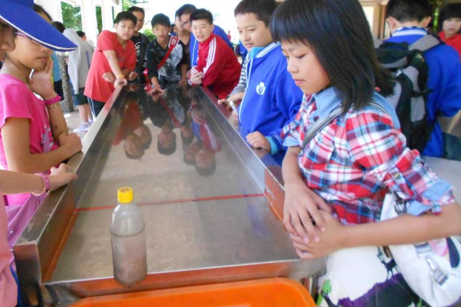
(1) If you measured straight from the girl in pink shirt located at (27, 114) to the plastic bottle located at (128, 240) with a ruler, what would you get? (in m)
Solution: 0.581 metres
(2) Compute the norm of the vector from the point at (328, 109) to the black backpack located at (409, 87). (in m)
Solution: 1.002 metres
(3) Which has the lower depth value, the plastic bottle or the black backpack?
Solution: the plastic bottle
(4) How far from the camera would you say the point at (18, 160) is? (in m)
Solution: 1.426 metres
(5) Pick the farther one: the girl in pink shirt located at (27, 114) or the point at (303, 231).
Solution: the girl in pink shirt located at (27, 114)
